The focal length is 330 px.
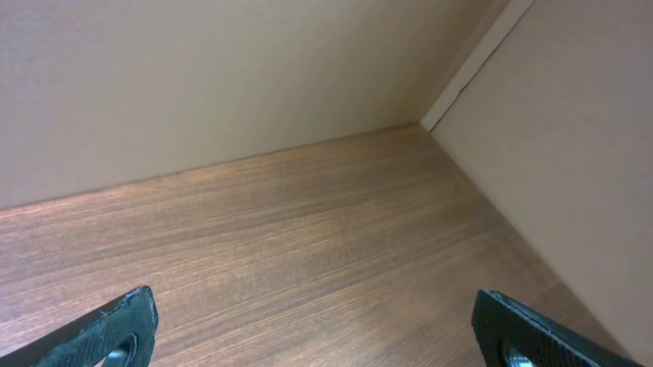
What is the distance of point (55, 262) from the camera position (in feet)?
1.21

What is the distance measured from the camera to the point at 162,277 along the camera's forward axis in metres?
0.39

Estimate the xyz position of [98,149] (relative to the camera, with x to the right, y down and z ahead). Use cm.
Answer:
(-26.0, -3.8, 37.8)

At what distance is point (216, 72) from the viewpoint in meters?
0.38

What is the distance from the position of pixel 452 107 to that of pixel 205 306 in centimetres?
58.2

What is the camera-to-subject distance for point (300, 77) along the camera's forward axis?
17.69 inches

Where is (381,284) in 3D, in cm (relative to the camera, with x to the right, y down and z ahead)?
(7.9, 14.2, 45.7)

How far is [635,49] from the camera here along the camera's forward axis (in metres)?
0.44

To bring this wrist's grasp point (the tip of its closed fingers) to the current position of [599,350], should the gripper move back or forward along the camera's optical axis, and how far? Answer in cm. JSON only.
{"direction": "back", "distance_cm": 3.5}

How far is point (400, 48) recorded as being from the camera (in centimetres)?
50.3

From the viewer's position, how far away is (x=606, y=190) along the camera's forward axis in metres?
0.49

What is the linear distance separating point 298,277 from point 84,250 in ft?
0.84

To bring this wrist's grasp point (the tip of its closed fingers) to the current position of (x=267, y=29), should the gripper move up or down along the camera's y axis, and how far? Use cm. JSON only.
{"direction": "up", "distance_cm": 20.4}

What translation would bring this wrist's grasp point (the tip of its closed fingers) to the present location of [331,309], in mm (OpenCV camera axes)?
(10, 126, 322)

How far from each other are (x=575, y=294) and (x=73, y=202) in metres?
0.76

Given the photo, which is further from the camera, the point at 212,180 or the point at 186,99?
the point at 212,180

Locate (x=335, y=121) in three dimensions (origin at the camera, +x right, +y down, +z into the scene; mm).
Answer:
(20, -105, 575)

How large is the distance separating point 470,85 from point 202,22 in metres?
0.51

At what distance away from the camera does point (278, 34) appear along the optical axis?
377 mm

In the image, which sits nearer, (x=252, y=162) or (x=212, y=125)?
(x=212, y=125)

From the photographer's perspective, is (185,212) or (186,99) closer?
(186,99)

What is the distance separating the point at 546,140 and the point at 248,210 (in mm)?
498

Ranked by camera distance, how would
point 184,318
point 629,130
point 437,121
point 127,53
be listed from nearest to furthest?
point 127,53 → point 184,318 → point 629,130 → point 437,121

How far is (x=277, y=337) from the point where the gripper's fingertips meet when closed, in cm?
32.2

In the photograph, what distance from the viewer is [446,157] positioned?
67.7 cm

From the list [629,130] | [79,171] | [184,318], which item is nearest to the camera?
[184,318]

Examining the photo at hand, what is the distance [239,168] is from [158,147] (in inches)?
4.98
